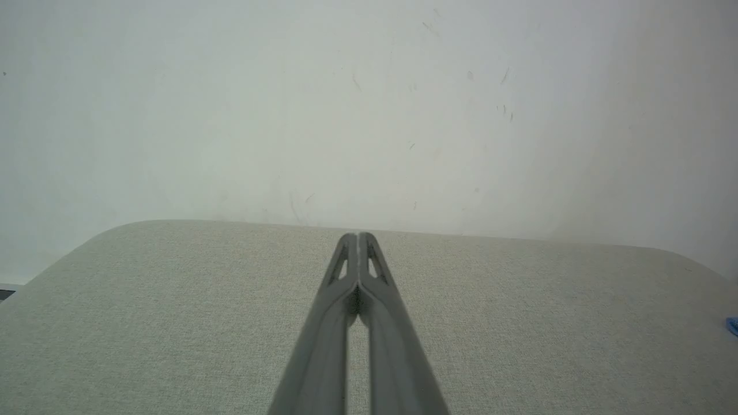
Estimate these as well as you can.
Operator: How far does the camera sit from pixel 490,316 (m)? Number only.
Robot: 0.309
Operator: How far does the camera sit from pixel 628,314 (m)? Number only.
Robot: 0.330
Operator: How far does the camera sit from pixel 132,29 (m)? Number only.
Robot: 0.470
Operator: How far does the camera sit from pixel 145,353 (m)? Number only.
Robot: 0.244
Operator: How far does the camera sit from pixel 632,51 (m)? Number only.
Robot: 0.492
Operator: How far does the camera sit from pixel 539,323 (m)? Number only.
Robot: 0.305
